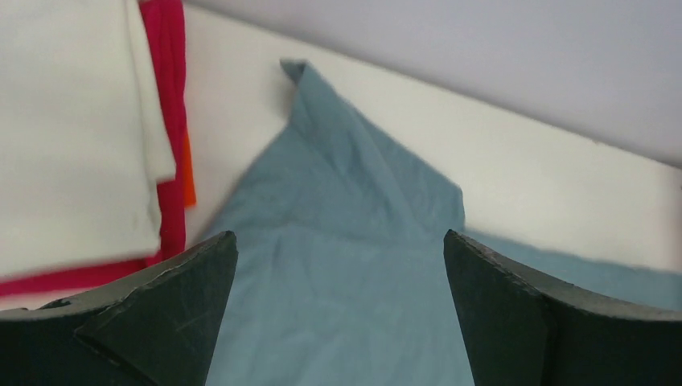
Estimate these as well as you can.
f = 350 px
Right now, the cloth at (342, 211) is 7.1 inches from the gripper tips.
